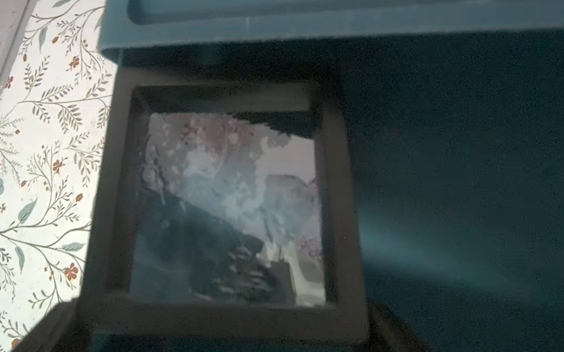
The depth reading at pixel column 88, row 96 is 38 cm.
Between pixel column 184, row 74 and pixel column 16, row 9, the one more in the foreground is pixel column 184, row 74.
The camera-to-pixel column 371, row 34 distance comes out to 9 cm.
